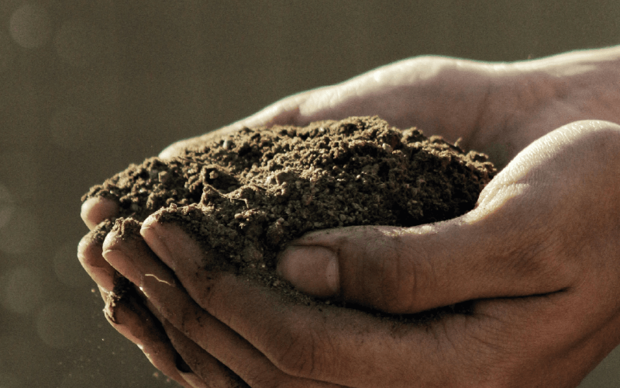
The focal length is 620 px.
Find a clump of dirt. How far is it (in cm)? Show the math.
Pixel: (299, 185)
Endpoints: (82, 198), (494, 170)
Size in pixels = √((494 − 82)² + (198 − 170)²) = 413 px
Actual size ≈ 13.0 cm
Depth = focal length × actual size ÷ size in pixels = 620 × 13.0 ÷ 413 = 19.5 cm
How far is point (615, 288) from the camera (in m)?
0.195
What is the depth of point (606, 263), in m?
0.191
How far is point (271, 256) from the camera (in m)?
0.177
